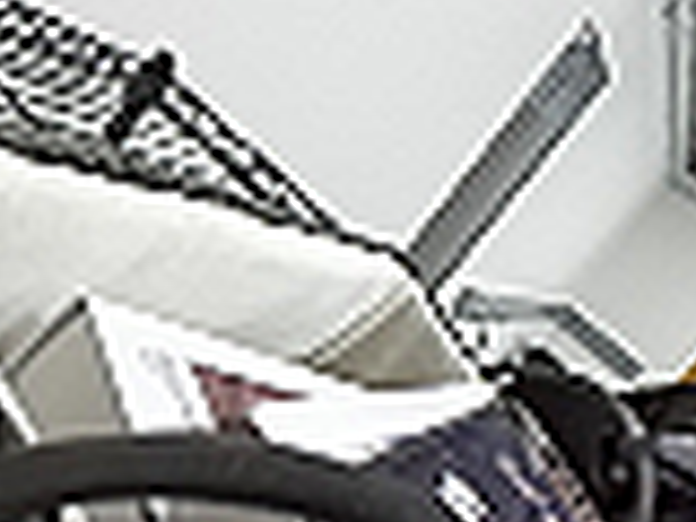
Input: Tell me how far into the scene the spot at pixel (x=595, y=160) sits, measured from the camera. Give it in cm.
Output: About 264.8 cm from the camera.
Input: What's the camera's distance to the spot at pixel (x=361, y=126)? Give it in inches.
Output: It's 49.7 in away.
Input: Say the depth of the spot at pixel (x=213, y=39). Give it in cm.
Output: Looks like 87.6 cm.
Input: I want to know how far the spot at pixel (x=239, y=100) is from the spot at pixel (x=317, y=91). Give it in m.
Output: It's about 0.158 m.
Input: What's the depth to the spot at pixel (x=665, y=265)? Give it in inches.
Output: Around 155.8 in.
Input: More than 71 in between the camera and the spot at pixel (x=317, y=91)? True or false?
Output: false
